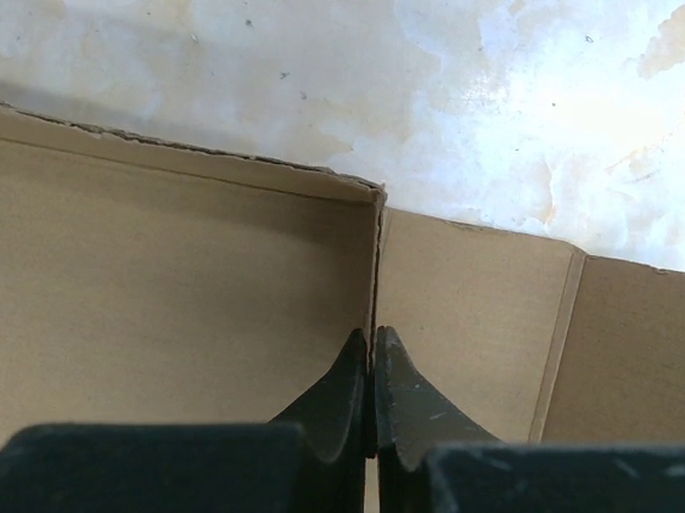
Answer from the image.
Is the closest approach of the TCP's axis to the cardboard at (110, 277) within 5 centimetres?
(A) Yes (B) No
(B) No
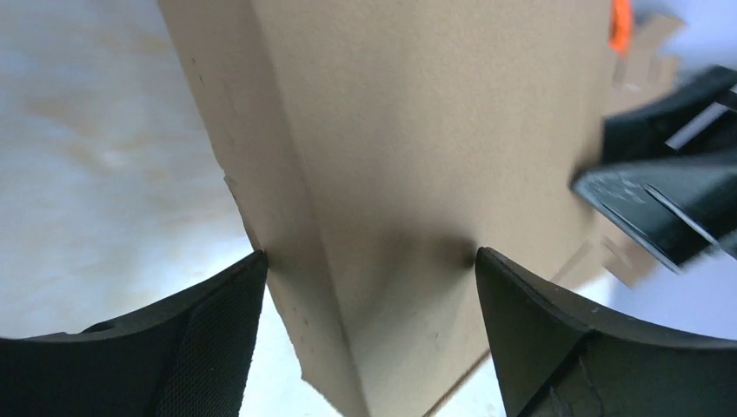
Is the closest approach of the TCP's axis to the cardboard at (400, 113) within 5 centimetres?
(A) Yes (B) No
(B) No
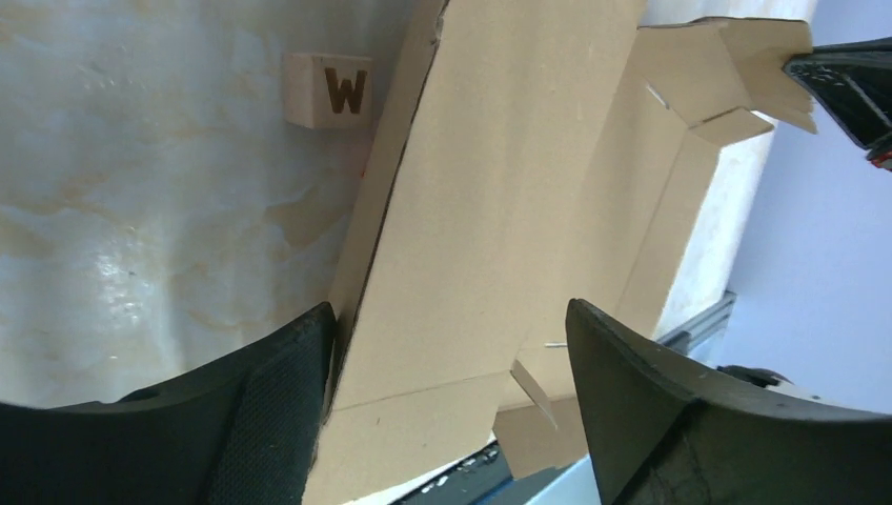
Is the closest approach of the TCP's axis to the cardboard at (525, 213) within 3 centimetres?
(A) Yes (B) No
(B) No
